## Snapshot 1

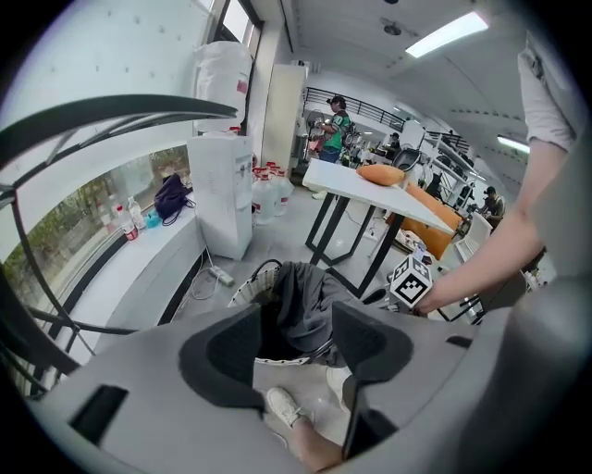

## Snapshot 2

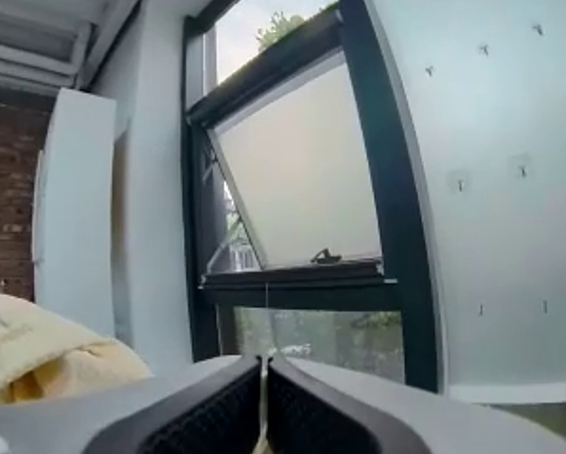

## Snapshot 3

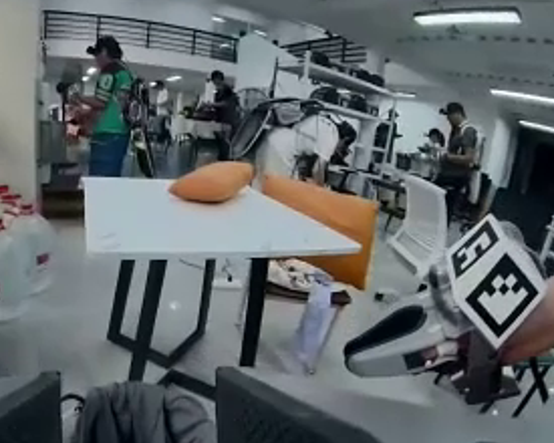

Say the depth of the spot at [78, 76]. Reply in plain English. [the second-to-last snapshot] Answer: The depth is 156.3 cm.
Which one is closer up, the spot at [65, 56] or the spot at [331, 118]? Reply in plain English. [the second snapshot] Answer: The spot at [331, 118] is nearer.
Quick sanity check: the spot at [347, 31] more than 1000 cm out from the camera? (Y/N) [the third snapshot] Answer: N
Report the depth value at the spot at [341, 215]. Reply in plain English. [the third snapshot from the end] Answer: 66.1 cm from the camera.
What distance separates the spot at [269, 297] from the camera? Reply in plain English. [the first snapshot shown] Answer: About 64.9 cm.
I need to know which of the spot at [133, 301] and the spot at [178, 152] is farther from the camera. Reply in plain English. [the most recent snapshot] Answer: the spot at [178, 152]
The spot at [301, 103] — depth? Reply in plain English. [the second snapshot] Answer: 103.7 cm from the camera.
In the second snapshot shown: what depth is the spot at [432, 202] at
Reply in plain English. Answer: About 68.8 cm from the camera.
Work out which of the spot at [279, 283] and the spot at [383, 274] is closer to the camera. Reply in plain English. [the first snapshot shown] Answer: Going with the spot at [279, 283].
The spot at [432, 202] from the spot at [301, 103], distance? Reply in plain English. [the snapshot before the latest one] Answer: Close to 61.9 cm.
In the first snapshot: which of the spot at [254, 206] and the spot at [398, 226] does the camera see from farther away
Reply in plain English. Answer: I think the spot at [254, 206].
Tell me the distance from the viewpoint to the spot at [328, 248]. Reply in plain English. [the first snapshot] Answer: I'd estimate 133.7 cm.
